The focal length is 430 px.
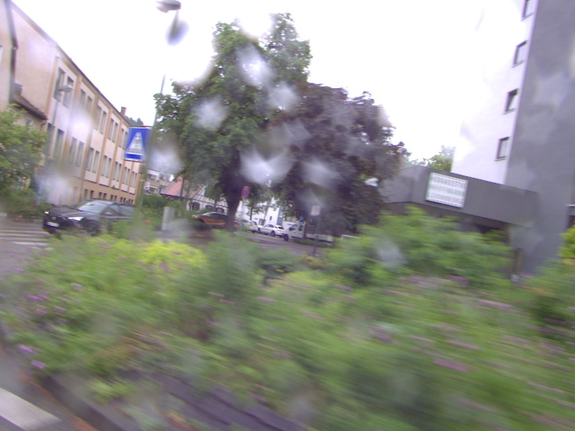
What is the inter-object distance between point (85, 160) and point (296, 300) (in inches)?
1459

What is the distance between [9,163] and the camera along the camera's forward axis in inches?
729

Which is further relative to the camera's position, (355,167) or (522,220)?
(522,220)

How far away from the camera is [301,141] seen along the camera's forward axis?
14.1 m

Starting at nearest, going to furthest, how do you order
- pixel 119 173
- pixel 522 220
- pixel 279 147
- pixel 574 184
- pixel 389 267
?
pixel 389 267, pixel 279 147, pixel 574 184, pixel 522 220, pixel 119 173

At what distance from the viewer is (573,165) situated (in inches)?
650

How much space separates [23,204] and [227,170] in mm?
15478

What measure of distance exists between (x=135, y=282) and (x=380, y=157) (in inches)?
397

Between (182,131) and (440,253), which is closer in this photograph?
(440,253)

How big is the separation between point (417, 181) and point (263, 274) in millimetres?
11218

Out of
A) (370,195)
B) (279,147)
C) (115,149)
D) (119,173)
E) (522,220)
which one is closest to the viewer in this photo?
(279,147)

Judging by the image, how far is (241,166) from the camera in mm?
29079

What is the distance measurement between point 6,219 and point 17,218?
52 cm

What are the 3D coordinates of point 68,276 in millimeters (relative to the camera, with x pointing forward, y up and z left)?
(4953, -677, 2541)

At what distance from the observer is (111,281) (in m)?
4.99

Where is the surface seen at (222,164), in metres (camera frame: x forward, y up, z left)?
(26.97, 3.02, 4.04)

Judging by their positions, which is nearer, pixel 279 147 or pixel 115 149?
pixel 279 147

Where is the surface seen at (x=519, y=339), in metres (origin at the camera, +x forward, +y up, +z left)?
(3.48, -0.97, -1.89)

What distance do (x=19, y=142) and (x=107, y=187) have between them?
28685 millimetres

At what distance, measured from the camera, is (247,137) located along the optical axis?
27.5 metres

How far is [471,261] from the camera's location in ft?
16.3

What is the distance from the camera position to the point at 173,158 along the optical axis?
3110 centimetres

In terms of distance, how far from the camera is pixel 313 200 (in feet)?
44.9
